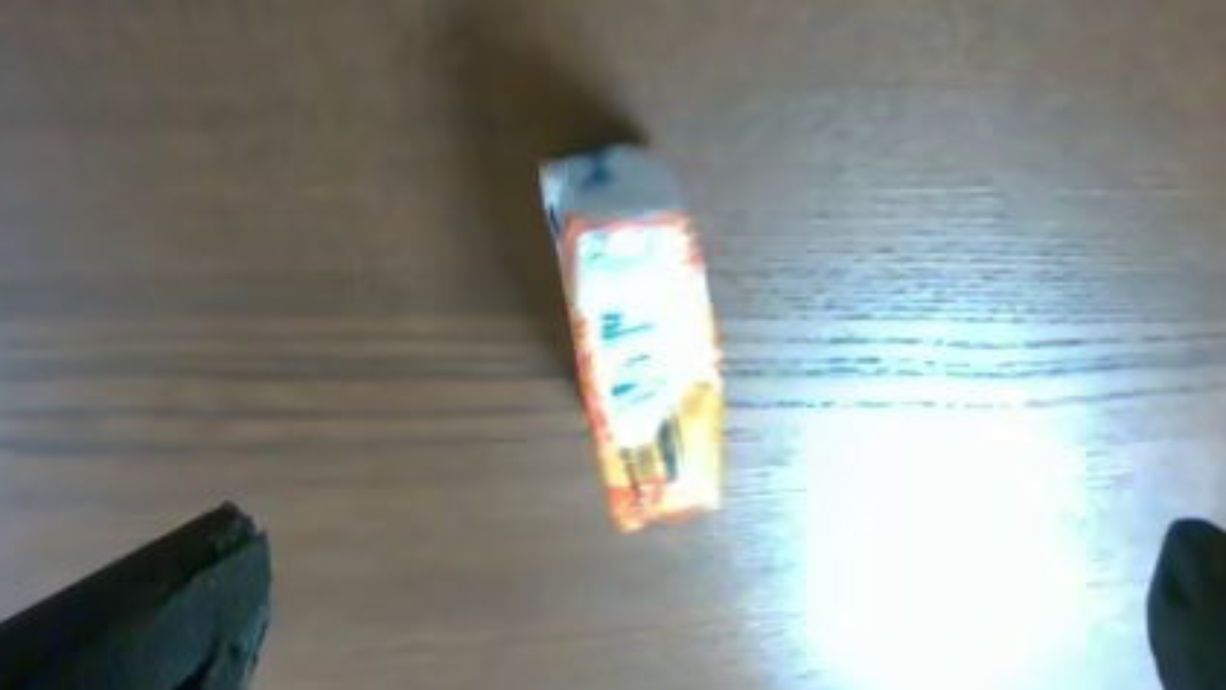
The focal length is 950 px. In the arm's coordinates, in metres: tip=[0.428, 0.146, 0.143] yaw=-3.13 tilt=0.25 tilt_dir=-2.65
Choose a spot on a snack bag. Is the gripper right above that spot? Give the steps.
Snack bag: pixel (633, 266)
Spot straight below the gripper: (596, 238)
Gap right in the image ~ 0.007 m
Gap up in the image ~ -0.005 m
Image right, in the arm's axes = (cos(yaw), sin(yaw)) = (cos(-3.13), sin(-3.13)) = (-1.000, -0.012)
Image up, in the arm's axes = (-sin(yaw), cos(yaw)) = (0.012, -1.000)
Move = gap right * image right + gap up * image up = 0.007 * (-1.000, -0.012) + (-0.005) * (0.012, -1.000) = (-0.007, 0.005) m
New position = tip + move = (0.428, 0.146) + (-0.007, 0.005) = (0.421, 0.151) m
Length of the move = sqrt((-0.007)**2 + 0.005**2) = 0.009 m
Lined up (within 0.02 m)? 0.009 < 0.02, so yes
